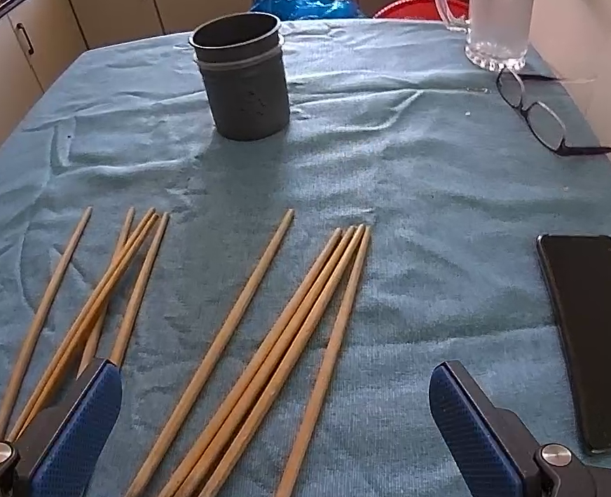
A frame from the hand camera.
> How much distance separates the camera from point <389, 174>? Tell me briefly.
It's roughly 35.1 centimetres from the lens.
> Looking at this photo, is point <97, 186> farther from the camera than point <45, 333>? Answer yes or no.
yes
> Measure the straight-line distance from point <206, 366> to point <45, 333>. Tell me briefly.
Around 13.6 centimetres, point to point.
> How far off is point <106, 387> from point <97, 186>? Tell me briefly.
Just about 32.4 centimetres.
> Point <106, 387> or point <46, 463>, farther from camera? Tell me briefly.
Point <106, 387>.
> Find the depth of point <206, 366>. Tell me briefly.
I'd say 24.9 centimetres.
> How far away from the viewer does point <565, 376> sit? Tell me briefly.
It's about 22.6 centimetres away.
